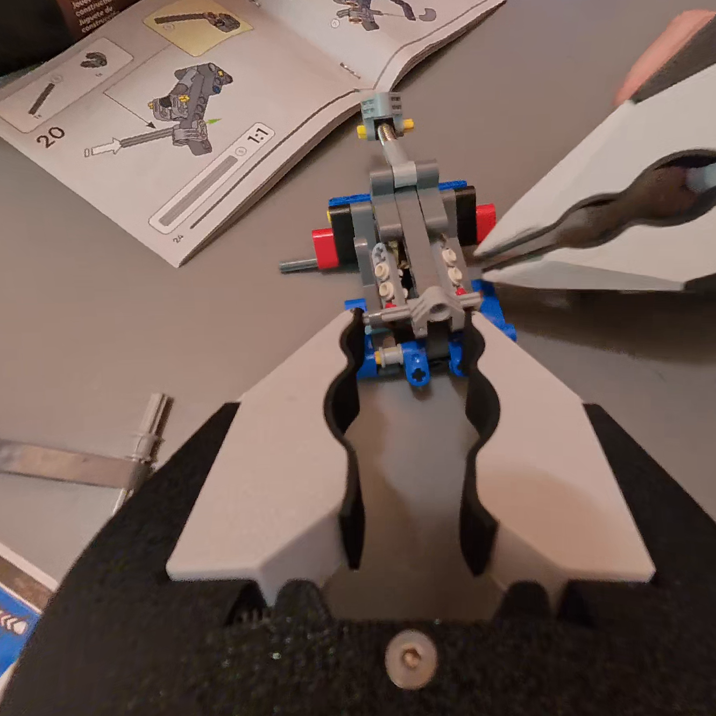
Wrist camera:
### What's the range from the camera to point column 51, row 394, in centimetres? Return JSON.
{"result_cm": 15.3}

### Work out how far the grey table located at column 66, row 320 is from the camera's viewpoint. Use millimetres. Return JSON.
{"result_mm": 162}

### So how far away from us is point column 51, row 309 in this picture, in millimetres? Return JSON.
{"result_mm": 163}

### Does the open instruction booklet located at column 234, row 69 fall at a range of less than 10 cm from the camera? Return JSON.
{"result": false}

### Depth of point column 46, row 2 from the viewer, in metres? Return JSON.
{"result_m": 0.185}

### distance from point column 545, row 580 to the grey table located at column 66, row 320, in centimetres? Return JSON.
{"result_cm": 16.7}

